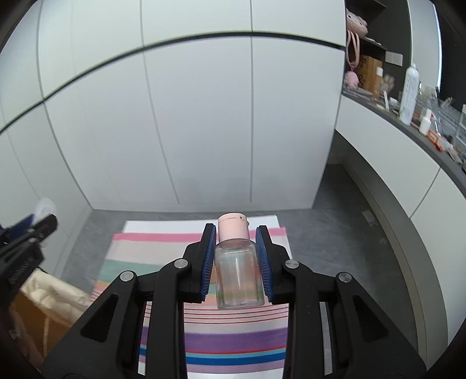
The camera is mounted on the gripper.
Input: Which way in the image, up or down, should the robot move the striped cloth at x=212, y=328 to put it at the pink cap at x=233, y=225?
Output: up
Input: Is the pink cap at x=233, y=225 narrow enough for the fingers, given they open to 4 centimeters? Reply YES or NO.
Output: YES
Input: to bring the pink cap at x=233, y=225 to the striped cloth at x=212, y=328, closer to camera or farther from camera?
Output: farther
